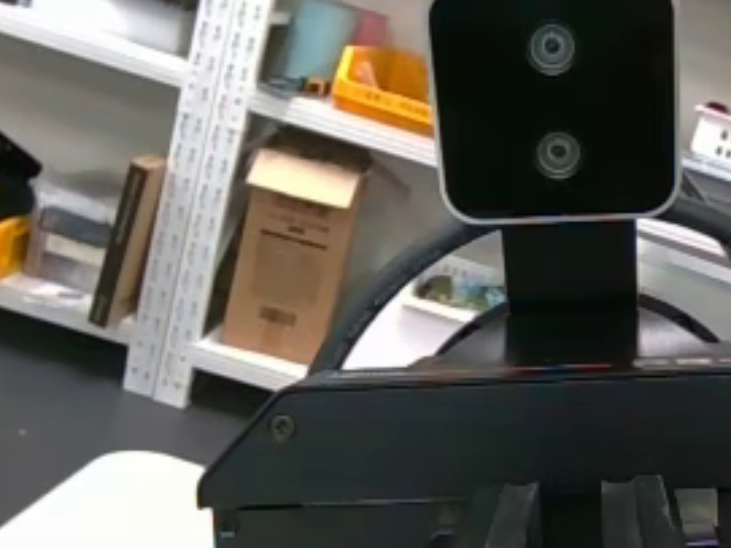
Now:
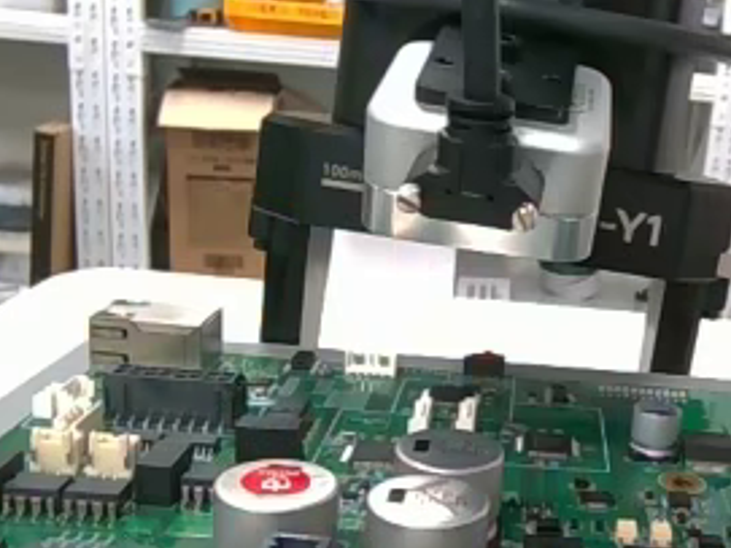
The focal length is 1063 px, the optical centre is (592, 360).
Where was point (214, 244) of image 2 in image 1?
[272, 297]
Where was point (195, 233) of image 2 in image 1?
[257, 284]
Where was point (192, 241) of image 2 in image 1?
[253, 290]
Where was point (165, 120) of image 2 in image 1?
[254, 178]
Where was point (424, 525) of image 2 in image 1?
out of view
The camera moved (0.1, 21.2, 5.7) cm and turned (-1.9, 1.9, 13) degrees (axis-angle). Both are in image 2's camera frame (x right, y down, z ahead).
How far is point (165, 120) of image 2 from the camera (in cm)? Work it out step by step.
In image 1: (254, 178)
Lens distortion: small
Without the rotation = (254, 178) rotated by (1.9, -1.9, -13) degrees = (176, 226)
Disparity in y = 226 - 120 = 106 px
Pixels from centre = 226 - 360 = -134 px
Depth = (focal length · move down - pixels from centre · move ahead) / disparity = (1063 · 21.2 - (-134) · 5.7) / 106 = (22535.6 - (-763.8)) / 106 = 23299.4 / 106 = 219.8 cm
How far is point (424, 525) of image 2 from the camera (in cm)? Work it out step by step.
In image 1: out of view, so can't triangulate
Estimated depth ≈ 15.4 cm
